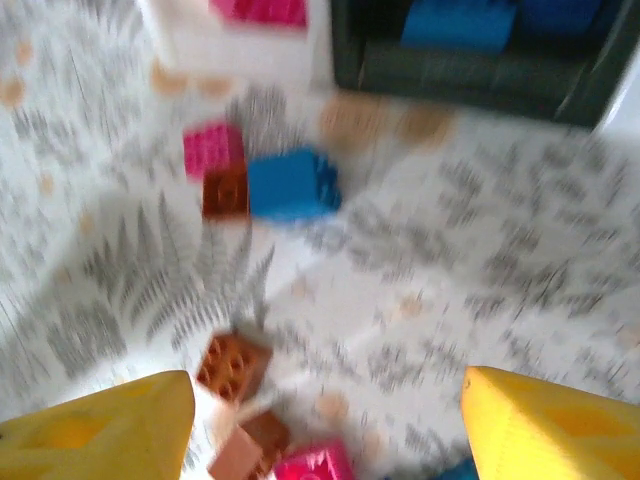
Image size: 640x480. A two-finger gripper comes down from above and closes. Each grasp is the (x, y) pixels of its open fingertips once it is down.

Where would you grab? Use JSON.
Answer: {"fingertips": [[295, 253], [310, 136]]}

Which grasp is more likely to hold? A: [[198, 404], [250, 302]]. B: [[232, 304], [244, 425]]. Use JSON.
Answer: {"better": "A", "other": "blocked"}

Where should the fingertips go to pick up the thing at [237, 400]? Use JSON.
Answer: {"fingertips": [[200, 344], [281, 387]]}

